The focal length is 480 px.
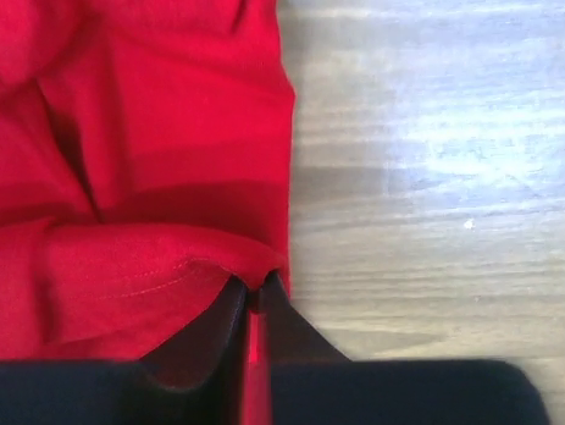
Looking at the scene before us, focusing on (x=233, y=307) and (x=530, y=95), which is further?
(x=530, y=95)

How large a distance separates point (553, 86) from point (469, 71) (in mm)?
26

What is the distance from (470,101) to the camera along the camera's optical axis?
0.150m

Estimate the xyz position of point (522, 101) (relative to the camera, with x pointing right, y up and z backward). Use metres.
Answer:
(0.074, 0.034, -0.149)

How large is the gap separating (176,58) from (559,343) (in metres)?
0.182

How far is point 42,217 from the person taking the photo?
16.7cm

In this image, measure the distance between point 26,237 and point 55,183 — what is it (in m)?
0.022

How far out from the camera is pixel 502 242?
17.3 cm

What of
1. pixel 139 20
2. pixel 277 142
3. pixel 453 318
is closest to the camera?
pixel 139 20

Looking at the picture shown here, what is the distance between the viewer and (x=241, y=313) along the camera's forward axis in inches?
4.59

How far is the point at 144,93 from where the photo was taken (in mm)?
148

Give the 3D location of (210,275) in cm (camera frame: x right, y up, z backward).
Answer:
(-2.5, -2.2, -16.4)

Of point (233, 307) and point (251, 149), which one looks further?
point (251, 149)

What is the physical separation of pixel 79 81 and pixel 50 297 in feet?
0.260

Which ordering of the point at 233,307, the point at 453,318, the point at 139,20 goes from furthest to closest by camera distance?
the point at 453,318 > the point at 139,20 > the point at 233,307

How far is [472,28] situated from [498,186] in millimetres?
53

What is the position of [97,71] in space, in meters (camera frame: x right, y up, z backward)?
(-0.057, 0.043, -0.144)

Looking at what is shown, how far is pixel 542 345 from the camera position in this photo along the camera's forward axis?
0.641ft

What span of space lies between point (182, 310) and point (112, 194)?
1.94 inches

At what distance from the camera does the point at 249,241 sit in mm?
161

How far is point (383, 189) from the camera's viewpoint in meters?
0.167

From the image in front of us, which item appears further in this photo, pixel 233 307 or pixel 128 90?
pixel 128 90

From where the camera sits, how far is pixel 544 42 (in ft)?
0.460
